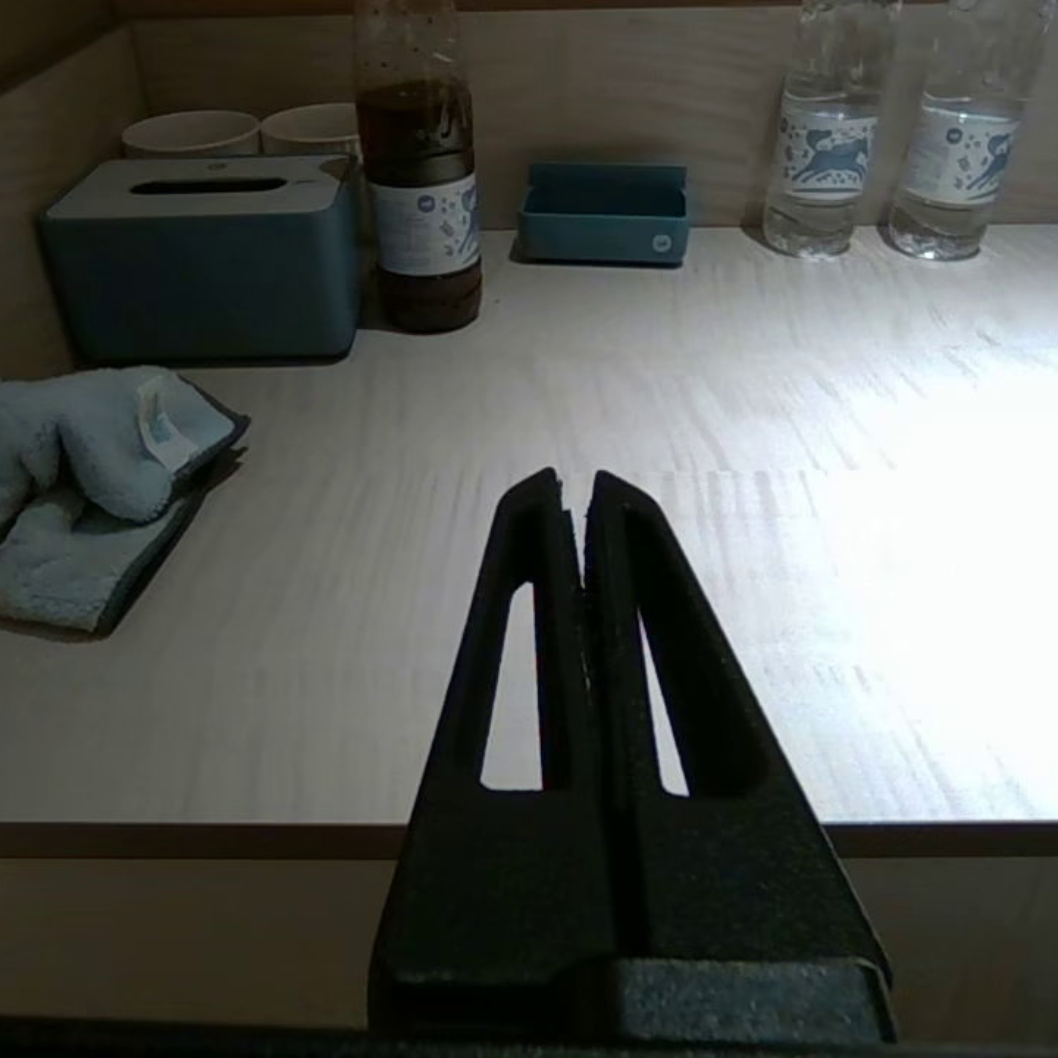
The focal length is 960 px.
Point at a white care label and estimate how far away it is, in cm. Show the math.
Location: (822, 149)
Opposite edges: (776, 146), (869, 159)
Size in pixels = sqrt((869 - 776)^2 + (159 - 146)^2) = 94 px
True size: about 6.0 cm
Distance from the camera = focal length * true size / size in pixels = 960 * 6.0 / 94 = 61.3 cm
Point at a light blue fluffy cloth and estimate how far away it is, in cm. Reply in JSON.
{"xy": [58, 460], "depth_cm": 40.9}
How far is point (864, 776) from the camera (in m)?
0.318
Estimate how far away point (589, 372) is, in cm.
53.9
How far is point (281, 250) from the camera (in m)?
0.508
